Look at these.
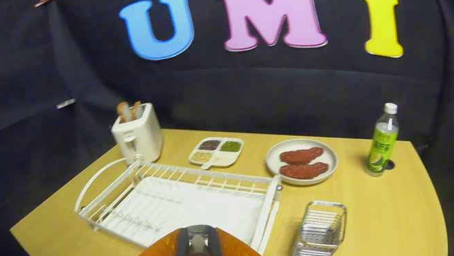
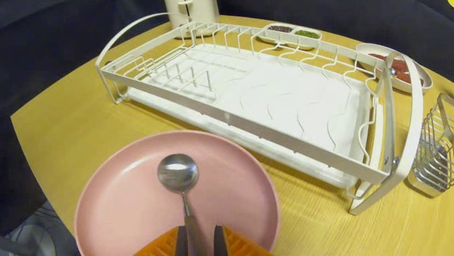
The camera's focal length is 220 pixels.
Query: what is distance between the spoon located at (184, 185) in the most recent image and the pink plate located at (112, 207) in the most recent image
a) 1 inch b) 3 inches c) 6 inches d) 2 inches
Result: b)
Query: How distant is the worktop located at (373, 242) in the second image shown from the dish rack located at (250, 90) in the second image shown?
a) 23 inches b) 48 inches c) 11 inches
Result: c)
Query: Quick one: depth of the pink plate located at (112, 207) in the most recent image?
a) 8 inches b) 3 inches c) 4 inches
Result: a)
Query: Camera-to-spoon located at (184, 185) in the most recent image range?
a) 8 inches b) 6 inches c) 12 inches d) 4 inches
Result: a)
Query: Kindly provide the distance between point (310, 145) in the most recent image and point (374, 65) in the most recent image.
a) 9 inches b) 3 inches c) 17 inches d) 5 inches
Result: a)
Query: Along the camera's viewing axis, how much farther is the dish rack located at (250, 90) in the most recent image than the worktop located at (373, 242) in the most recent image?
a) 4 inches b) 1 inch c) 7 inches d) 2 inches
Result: c)
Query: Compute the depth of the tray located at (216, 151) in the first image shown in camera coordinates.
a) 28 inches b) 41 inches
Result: a)
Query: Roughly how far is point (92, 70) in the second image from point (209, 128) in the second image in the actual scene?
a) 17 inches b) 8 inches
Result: a)
